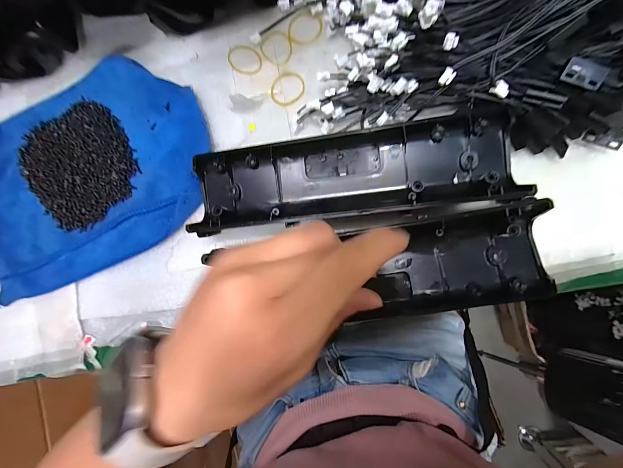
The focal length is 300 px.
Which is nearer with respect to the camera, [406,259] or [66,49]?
[406,259]

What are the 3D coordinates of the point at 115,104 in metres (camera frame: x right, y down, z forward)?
(-0.183, -0.121, 0.284)

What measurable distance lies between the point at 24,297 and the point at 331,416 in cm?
32.7

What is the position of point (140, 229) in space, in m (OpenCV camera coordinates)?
(-0.156, -0.004, 0.278)

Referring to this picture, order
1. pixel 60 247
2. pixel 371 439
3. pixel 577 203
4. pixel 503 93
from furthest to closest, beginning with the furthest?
pixel 60 247, pixel 371 439, pixel 577 203, pixel 503 93

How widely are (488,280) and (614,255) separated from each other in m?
0.094

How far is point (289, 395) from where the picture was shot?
382 mm

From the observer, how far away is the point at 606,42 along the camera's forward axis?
19.7cm

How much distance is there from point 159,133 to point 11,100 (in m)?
0.174

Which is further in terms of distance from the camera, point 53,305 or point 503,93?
point 53,305

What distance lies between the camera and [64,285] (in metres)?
0.284

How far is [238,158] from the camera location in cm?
25.3

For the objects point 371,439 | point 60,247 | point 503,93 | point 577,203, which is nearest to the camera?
point 503,93

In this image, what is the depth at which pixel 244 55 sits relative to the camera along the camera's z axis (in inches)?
10.86

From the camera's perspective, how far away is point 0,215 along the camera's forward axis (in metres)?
0.290

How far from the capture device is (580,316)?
749 mm

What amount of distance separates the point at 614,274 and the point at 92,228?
0.436 m

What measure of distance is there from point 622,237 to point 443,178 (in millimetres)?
138

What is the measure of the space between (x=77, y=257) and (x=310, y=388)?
0.293m

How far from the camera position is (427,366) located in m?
0.364

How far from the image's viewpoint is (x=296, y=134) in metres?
0.263

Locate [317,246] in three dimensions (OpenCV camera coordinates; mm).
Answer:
(3, 6, 140)
